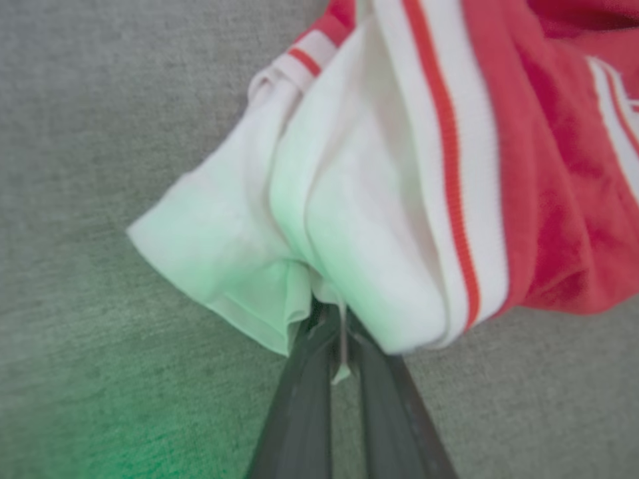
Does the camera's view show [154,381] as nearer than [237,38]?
Yes

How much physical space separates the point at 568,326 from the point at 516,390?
31mm

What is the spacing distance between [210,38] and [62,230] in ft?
0.255

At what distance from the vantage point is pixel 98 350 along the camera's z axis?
0.301 ft

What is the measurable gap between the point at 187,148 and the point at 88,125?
3.0 cm

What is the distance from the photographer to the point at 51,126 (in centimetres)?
10.2

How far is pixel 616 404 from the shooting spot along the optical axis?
0.113 m

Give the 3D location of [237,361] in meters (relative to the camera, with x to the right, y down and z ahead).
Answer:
(-0.023, 0.035, 0.095)

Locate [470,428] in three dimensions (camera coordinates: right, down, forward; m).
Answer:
(0.049, 0.062, 0.104)

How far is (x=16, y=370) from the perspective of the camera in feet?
0.292

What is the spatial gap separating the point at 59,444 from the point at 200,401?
36 millimetres

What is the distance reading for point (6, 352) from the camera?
8.9 cm

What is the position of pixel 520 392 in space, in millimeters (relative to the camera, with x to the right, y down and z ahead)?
(68, 53, 107)

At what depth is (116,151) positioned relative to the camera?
102 mm

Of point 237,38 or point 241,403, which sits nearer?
point 241,403

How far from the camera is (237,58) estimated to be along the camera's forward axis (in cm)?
11.3

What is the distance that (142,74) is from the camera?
0.108 meters

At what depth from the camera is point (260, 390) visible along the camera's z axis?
9.5cm

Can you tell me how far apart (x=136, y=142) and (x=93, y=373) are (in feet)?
0.219

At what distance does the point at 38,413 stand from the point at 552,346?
0.158 m

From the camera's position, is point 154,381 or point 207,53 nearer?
point 154,381
